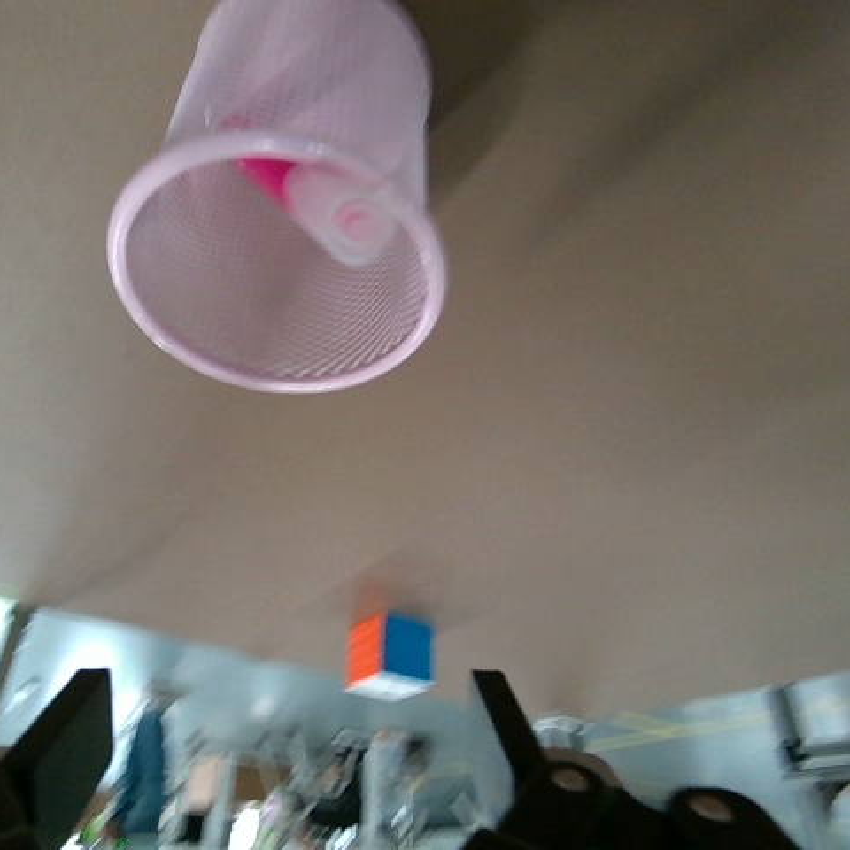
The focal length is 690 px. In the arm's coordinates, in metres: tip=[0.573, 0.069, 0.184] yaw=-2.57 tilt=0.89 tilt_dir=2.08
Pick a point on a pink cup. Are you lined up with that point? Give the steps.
Pink cup: pixel (280, 231)
Where the gripper would land if lowered vertically: (325, 362)
Gap right in the picture ≈ -0.020 m
Gap up in the picture ≈ 0.012 m
Picture right, in the arm's axes = (cos(yaw), sin(yaw)) = (cos(-2.57), sin(-2.57)) = (-0.841, -0.541)
Picture up, in the arm's axes = (-sin(yaw), cos(yaw)) = (0.541, -0.841)
Move = gap right * picture right + gap up * picture up = -0.020 * (-0.841, -0.541) + 0.012 * (0.541, -0.841) = (0.023, 0.001) m
Goal = tip + move = (0.573, 0.069) + (0.023, 0.001) = (0.596, 0.070) m
Distance to move = sqrt(0.023^2 + 0.001^2) = 0.023 m
Lined up (within 0.02 m)? 0.023 >= 0.02, so no
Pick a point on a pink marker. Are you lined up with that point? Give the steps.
Pink marker: pixel (323, 206)
Where the gripper would land if lowered vertically: (325, 362)
Gap right in the picture ≈ -0.001 m
Gap up in the picture ≈ 0.040 m
Picture right, in the arm's axes = (cos(yaw), sin(yaw)) = (cos(-2.57), sin(-2.57)) = (-0.841, -0.541)
Picture up, in the arm's axes = (-sin(yaw), cos(yaw)) = (0.541, -0.841)
Move = gap right * picture right + gap up * picture up = -0.001 * (-0.841, -0.541) + 0.040 * (0.541, -0.841) = (0.022, -0.033) m
Goal = tip + move = (0.573, 0.069) + (0.022, -0.033) = (0.595, 0.036) m
Distance to move = sqrt(0.022^2 + (-0.033)^2) = 0.040 m
Lined up (within 0.02 m)? 0.040 >= 0.02, so no
